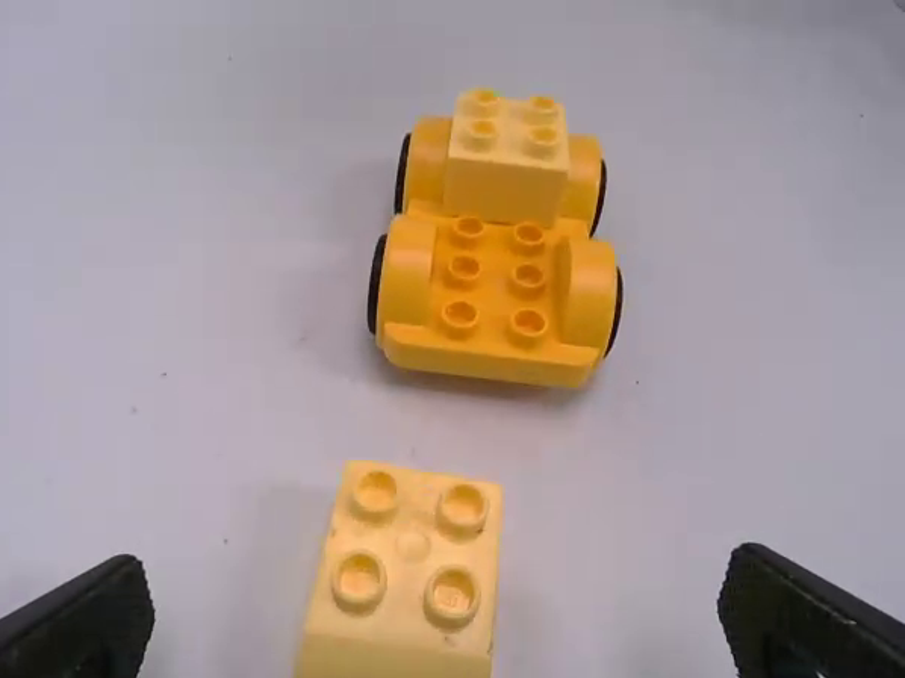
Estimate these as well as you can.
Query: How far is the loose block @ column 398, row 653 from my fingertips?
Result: 12 mm
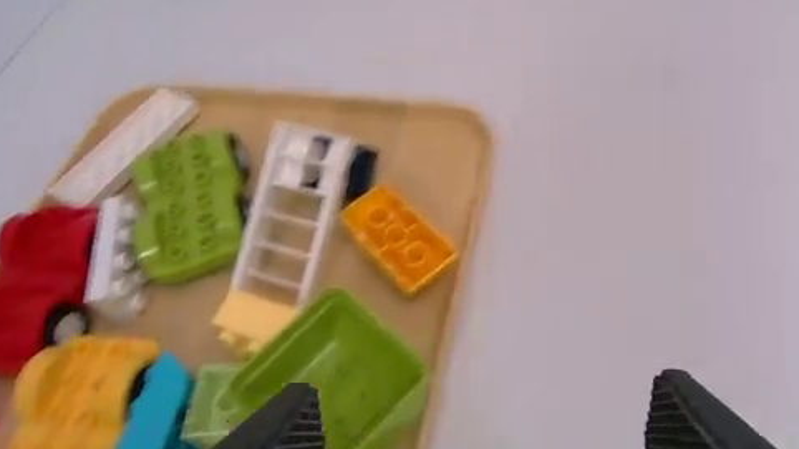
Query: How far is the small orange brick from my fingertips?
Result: 247 mm
